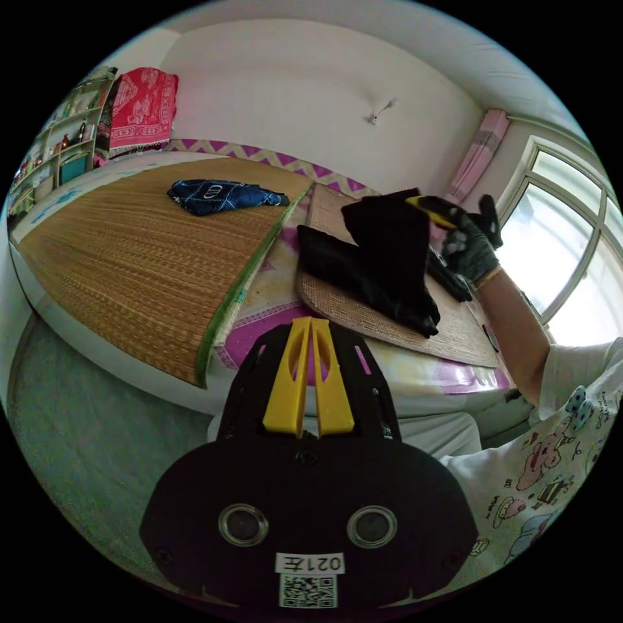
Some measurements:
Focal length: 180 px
Q: Has point (185, 342) got more than 17 inches of space between it and the camera? True or false?
A: False.
Q: What is the direct line distance between point (457, 444) and point (244, 178)?
A: 62.0 inches.
Q: Where along the depth axis is point (170, 327), counting from the camera?
A: 7.4 inches.
Q: Along the viewing direction, how far away is point (450, 281)?
A: 31.3 inches.
Q: How far away from the viewer does point (457, 444) sit?
A: 16.4 inches.
